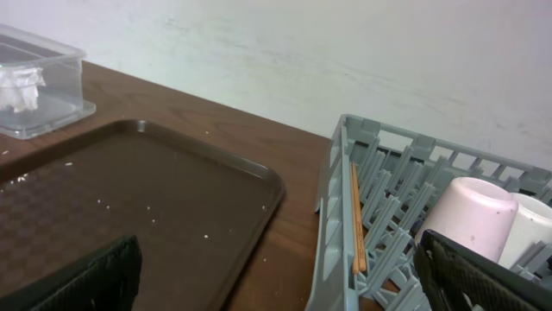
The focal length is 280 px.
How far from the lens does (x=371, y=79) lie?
1.794 ft

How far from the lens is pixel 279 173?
1.509ft

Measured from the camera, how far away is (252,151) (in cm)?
49.9

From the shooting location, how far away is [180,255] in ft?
0.925

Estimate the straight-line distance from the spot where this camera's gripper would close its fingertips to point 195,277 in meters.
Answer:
0.203

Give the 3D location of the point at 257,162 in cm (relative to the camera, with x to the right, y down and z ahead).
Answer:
(-2.5, 1.4, 44.2)

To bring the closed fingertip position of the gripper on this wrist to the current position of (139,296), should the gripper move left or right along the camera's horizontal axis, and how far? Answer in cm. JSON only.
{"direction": "left", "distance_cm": 11.5}

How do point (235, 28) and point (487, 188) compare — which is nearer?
point (487, 188)

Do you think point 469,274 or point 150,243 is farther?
point 150,243

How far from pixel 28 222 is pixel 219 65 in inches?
17.63

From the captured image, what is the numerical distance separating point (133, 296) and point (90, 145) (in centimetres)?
38.6

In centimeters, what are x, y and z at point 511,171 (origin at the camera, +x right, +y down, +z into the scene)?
(39.3, 2.9, 45.8)

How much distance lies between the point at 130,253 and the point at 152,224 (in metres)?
0.239

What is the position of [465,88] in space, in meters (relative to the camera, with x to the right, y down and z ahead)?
(0.354, -0.121, 0.512)

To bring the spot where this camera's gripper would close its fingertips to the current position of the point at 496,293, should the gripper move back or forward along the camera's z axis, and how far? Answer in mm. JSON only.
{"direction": "back", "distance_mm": 33}

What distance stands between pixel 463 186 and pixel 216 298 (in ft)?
0.846

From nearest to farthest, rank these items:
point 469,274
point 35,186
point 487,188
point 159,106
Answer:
point 469,274 < point 487,188 < point 35,186 < point 159,106

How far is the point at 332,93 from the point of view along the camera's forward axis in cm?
57.7

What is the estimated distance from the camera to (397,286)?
0.302 metres

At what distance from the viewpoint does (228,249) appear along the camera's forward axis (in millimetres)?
302

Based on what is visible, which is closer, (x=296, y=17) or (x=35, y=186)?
(x=35, y=186)

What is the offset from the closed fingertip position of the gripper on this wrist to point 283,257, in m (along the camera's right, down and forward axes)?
(0.011, 0.081, 0.217)

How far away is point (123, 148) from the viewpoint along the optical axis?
415 mm

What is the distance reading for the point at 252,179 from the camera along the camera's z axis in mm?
423

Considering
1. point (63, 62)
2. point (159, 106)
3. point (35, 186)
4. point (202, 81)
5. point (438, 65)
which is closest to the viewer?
point (35, 186)

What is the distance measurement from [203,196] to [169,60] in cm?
41.3

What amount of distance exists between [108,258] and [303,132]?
0.557 m
